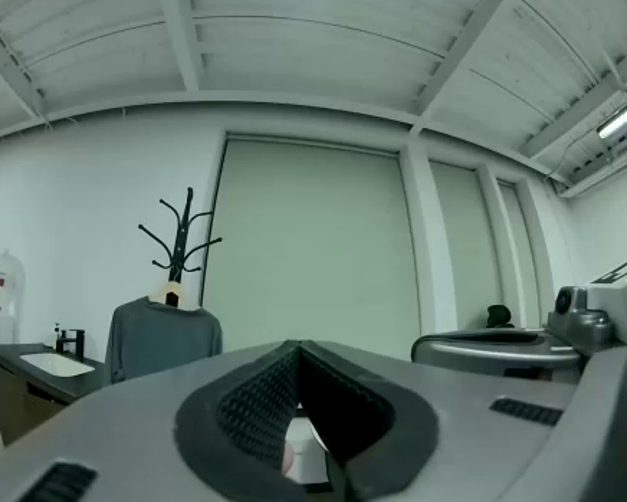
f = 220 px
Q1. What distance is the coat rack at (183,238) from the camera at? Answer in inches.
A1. 36.7 inches

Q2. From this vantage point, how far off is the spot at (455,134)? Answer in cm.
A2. 176.7 centimeters

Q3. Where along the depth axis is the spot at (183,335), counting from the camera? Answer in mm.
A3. 776 millimeters

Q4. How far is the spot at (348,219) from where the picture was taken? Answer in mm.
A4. 1652 millimeters

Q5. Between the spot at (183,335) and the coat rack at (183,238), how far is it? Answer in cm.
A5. 45.2 centimeters

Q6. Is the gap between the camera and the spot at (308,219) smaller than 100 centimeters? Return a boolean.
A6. False

